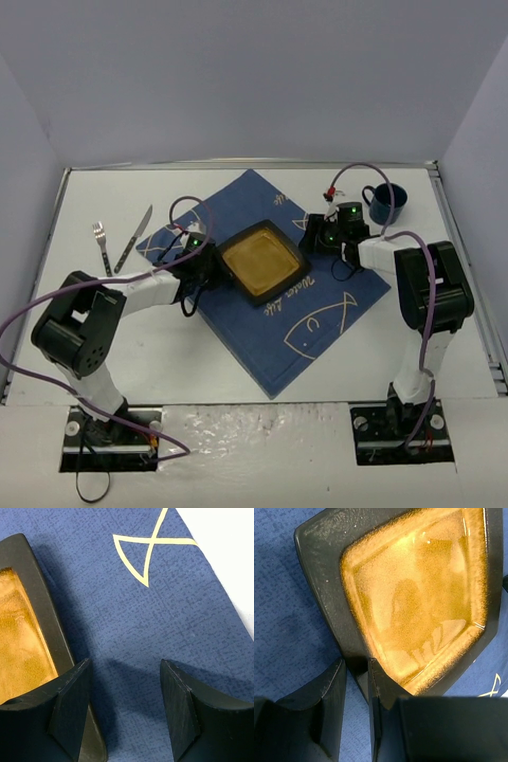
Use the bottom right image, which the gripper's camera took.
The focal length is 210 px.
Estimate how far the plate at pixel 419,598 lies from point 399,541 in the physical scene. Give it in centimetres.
5.3 cm
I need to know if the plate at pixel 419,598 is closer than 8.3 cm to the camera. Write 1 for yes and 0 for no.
0
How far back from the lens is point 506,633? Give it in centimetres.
33.6 cm
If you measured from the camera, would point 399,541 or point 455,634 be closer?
point 399,541
